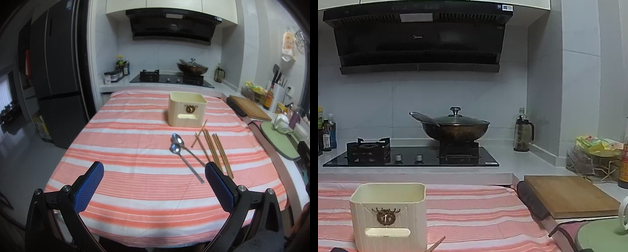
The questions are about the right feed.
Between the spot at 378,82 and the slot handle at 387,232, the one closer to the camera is the slot handle at 387,232.
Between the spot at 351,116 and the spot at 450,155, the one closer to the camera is the spot at 450,155.
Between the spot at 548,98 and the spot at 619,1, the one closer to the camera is the spot at 619,1.
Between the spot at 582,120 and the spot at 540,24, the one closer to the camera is the spot at 582,120.
